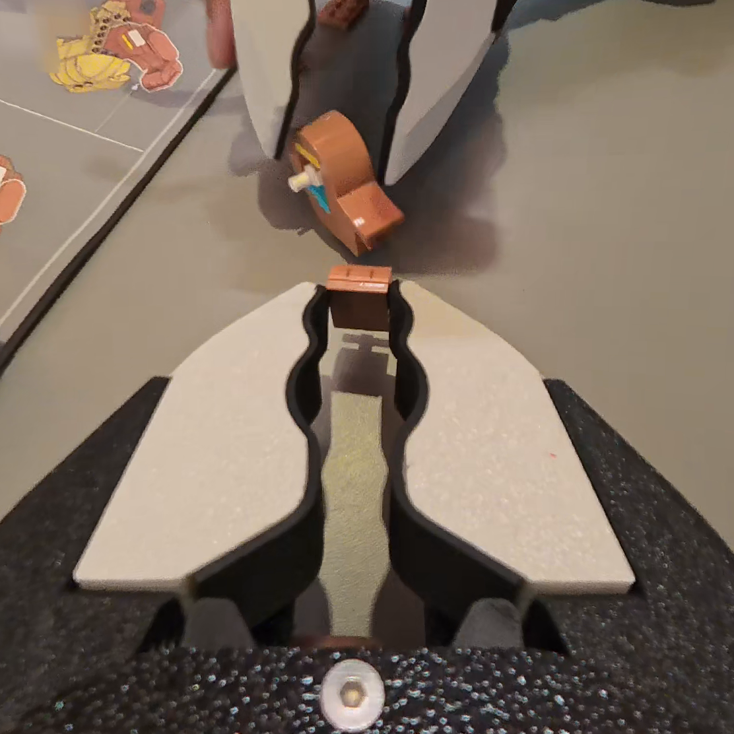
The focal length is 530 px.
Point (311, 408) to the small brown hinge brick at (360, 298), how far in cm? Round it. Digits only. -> 4
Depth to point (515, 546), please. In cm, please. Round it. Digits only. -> 7
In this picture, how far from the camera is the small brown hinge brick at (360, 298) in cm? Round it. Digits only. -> 14
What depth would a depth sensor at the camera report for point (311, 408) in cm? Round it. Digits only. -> 11
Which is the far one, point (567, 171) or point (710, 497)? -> point (567, 171)
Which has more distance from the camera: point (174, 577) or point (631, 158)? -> point (631, 158)
